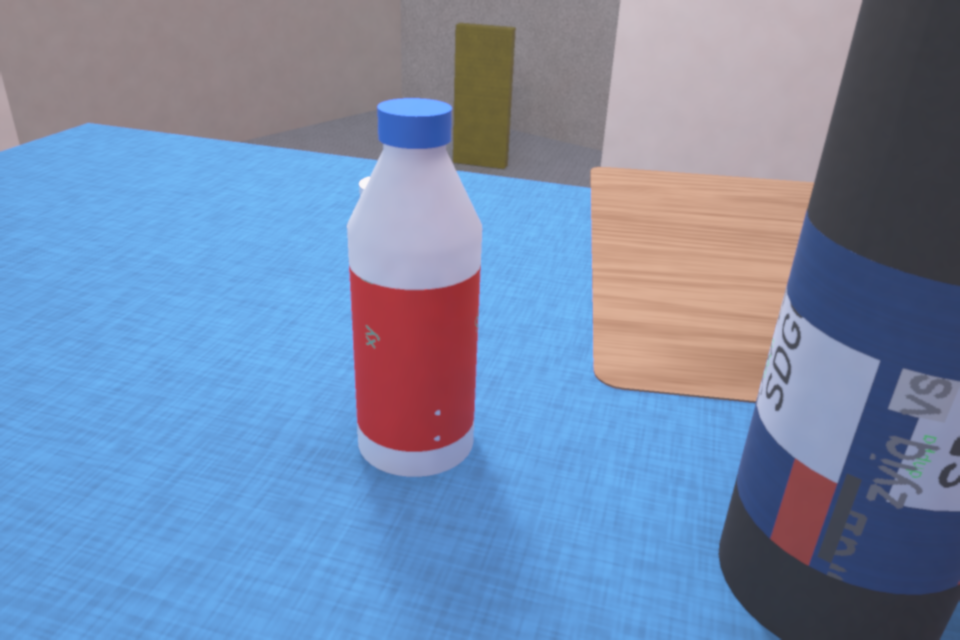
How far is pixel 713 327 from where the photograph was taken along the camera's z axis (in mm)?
498

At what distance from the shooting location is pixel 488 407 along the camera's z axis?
1.353 feet

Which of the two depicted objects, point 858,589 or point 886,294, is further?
point 858,589

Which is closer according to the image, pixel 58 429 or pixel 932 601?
pixel 932 601

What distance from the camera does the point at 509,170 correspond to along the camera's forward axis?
3792 mm

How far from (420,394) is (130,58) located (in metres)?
3.69

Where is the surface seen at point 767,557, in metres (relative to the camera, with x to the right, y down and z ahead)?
(0.108, 0.089, 0.282)

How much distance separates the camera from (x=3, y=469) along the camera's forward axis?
35.4 centimetres

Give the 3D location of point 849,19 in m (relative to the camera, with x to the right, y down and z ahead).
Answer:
(0.796, -0.647, 1.616)

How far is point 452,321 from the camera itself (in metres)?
0.33

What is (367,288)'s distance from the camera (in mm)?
319

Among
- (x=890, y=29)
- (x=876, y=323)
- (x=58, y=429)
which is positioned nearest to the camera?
(x=890, y=29)

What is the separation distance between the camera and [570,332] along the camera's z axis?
489 mm

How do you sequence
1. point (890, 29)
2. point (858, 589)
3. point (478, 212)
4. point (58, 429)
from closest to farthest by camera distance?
point (890, 29) < point (858, 589) < point (58, 429) < point (478, 212)

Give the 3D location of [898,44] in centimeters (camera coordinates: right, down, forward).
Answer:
(11.2, -7.4, 20.0)

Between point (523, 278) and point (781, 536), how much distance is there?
314 millimetres

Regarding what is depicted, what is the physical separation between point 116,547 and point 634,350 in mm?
302

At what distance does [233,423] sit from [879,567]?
0.30 meters

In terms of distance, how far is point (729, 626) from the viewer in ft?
0.96

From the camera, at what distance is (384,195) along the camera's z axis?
0.30 m

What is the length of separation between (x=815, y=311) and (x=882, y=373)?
0.03m

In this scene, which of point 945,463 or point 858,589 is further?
point 858,589

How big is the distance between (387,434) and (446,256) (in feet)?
0.31
